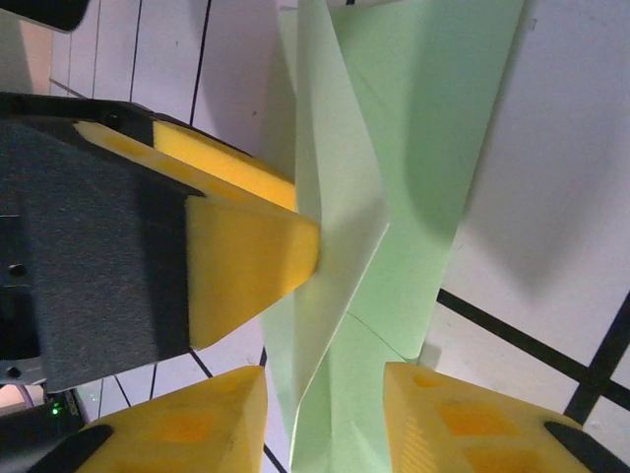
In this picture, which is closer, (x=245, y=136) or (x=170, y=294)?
(x=170, y=294)

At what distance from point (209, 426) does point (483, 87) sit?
9.5 cm

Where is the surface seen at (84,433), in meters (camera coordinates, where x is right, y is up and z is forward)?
(-0.038, -0.032, 0.064)

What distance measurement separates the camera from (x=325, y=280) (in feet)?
0.359

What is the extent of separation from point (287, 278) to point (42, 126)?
60 mm

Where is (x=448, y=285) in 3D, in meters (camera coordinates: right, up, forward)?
(0.035, -0.012, 0.103)

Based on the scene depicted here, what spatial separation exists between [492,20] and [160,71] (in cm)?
20.4

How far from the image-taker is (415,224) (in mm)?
109

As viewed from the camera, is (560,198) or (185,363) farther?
(185,363)

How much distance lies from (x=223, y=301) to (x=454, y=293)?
59 millimetres

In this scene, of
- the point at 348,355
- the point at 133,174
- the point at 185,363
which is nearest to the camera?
the point at 133,174

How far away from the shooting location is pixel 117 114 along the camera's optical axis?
0.428ft

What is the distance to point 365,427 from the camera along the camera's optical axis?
0.125m

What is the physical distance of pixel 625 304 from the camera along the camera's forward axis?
0.076 m

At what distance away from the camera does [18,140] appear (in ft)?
0.226

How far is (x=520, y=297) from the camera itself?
90 millimetres

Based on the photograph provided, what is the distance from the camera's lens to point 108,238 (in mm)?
76

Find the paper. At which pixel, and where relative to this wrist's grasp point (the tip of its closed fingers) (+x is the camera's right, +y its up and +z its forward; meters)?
(433, 149), offset (0.030, 0.059, 0.012)
